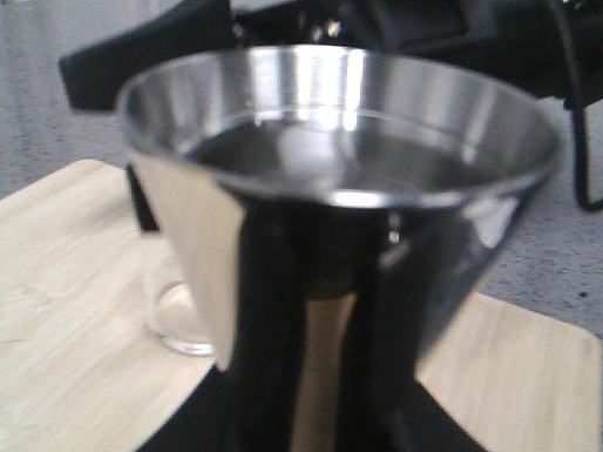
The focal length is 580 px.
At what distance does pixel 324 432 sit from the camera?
75 millimetres

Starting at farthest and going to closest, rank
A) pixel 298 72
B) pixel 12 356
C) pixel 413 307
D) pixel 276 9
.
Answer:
pixel 276 9, pixel 12 356, pixel 298 72, pixel 413 307

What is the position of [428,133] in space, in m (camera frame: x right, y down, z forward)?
(0.023, -0.016, 0.102)

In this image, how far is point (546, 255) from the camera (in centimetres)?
32.6

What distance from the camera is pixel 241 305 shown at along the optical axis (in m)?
0.063

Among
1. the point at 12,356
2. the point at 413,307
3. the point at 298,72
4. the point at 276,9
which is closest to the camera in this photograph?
the point at 413,307

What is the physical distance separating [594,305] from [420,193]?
234 mm

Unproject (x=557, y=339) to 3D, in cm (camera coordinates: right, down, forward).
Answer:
(10.8, 4.8, 24.5)

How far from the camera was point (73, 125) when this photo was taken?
0.405m

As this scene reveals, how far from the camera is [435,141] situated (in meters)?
0.101

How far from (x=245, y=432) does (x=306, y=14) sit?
173 millimetres

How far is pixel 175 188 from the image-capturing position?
2.31 inches

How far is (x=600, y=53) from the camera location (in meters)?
0.240

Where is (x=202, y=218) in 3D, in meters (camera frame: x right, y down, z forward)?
(-0.010, -0.001, 0.058)

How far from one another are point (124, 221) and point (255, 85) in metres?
0.200

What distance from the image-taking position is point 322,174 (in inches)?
4.04

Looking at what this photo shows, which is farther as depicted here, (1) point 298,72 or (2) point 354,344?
(1) point 298,72

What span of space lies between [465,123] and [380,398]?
4.9 cm

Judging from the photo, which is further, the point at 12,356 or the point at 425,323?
the point at 12,356

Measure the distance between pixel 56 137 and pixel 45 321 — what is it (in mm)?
196

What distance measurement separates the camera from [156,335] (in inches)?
8.91

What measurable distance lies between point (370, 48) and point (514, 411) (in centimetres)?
13.9

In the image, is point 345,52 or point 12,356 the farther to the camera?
point 12,356
